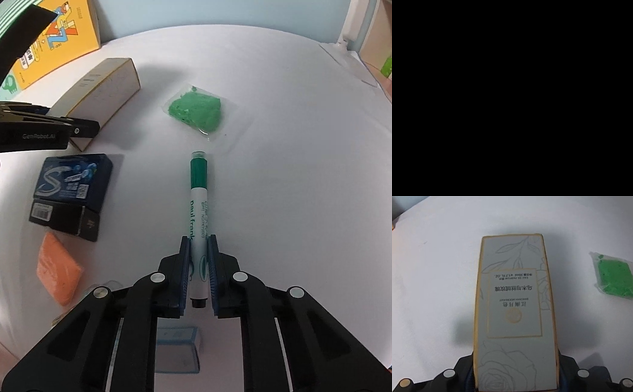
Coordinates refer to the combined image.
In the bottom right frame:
Q: quick check: the point at (498, 388) or the point at (471, 297) closer to cam?
a. the point at (498, 388) b. the point at (471, 297)
A: a.
Q: Compute the norm of the vector from the point at (495, 320) to the white table near (415, 301).
a. 2.8 inches b. 4.9 inches
A: b.
Q: Which of the point at (414, 232) and the white table near (415, 301) is at the greater distance from the camera?
a. the point at (414, 232) b. the white table near (415, 301)
A: a.
